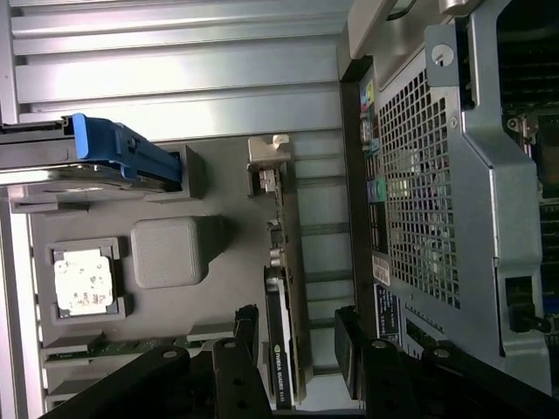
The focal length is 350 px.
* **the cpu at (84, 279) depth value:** 26.2 centimetres
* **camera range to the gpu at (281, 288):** 20.6 centimetres
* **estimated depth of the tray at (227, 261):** 28.2 centimetres
